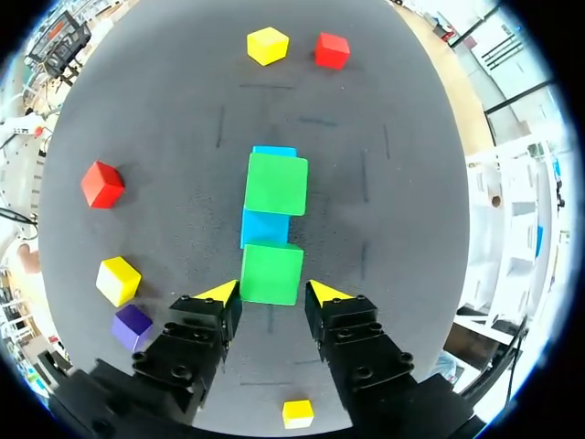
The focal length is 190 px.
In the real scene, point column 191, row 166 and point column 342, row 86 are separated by 16.8 centimeters, point to point.
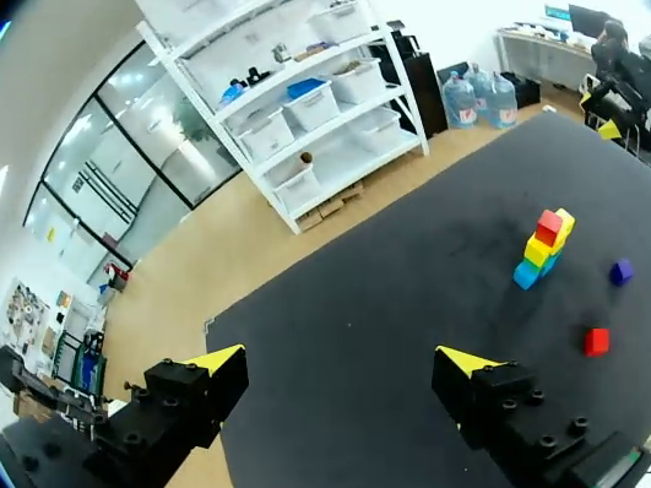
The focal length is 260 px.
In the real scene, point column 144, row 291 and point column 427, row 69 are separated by 333.1 centimeters, point to point.
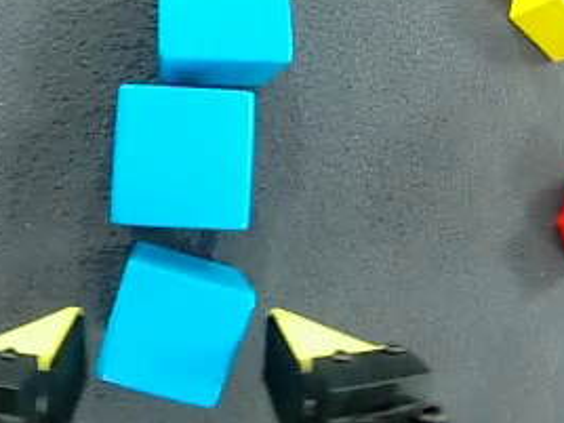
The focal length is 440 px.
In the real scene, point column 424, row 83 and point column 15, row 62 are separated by 12.6 centimeters, point to point.
